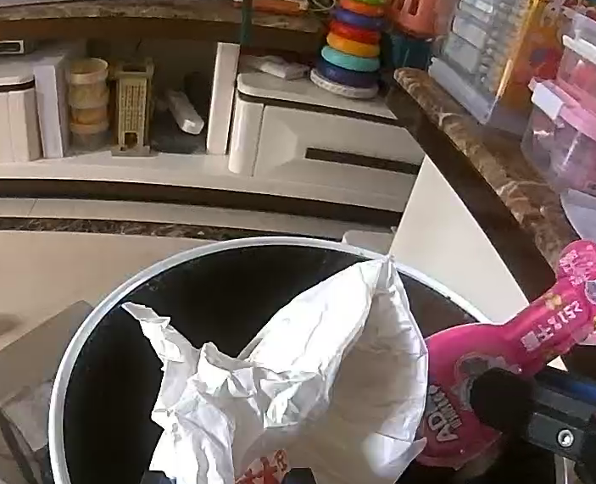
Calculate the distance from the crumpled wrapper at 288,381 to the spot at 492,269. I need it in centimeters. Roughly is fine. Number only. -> 59
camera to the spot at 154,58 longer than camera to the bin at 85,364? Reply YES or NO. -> YES.
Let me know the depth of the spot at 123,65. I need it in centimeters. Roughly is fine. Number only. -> 104
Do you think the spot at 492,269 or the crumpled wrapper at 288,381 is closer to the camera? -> crumpled wrapper at 288,381
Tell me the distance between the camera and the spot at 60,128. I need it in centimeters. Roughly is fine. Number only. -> 100
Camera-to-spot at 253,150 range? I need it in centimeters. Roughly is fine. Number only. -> 107
